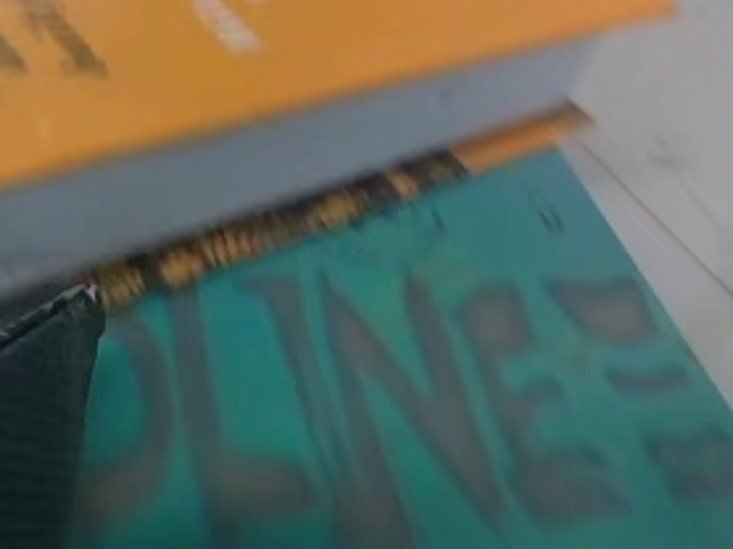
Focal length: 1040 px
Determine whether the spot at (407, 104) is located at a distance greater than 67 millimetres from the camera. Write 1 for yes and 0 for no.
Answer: 1
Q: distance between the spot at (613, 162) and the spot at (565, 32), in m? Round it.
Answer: Approx. 0.08 metres.
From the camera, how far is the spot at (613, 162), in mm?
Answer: Approx. 240 millimetres.
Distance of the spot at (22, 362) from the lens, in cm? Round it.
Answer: Approx. 8 centimetres.
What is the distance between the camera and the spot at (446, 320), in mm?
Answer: Approx. 147 millimetres.
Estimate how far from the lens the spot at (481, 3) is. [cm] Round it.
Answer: Approx. 16 centimetres.
